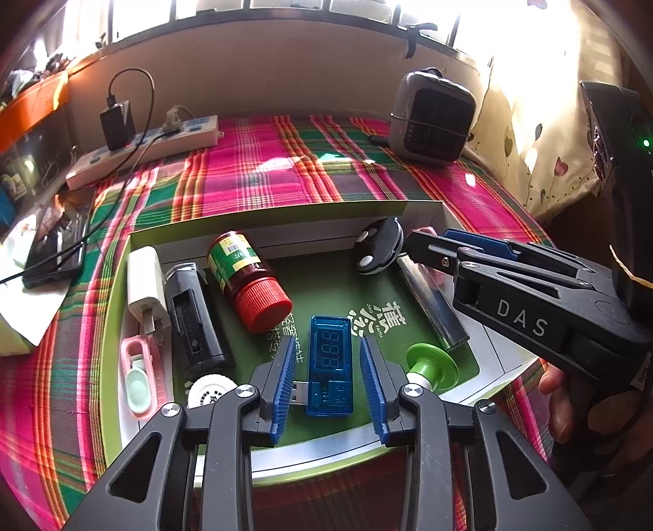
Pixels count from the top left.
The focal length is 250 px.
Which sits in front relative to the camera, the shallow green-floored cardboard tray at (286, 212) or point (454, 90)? the shallow green-floored cardboard tray at (286, 212)
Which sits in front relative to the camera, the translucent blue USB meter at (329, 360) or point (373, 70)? the translucent blue USB meter at (329, 360)
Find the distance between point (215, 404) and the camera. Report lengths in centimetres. 6.9 cm
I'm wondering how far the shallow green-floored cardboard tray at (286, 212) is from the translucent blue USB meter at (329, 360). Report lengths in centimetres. 9.6 cm
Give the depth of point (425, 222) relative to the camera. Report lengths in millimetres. 203 mm
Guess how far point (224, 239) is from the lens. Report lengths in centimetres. 13.7 cm
